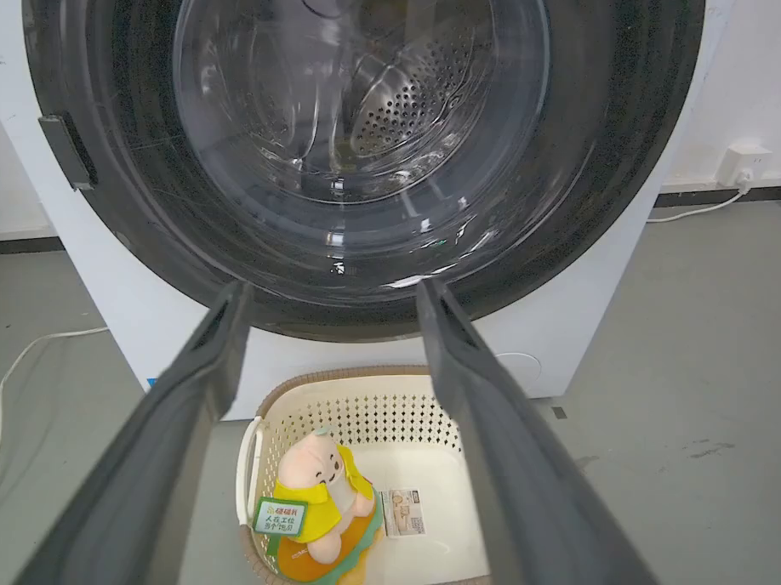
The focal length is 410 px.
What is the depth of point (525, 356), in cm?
55.0
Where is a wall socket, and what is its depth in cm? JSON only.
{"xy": [747, 156], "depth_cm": 92.5}
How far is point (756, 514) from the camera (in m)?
0.495
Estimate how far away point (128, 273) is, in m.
0.438
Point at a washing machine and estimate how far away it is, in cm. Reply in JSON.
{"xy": [320, 135], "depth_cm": 41.1}
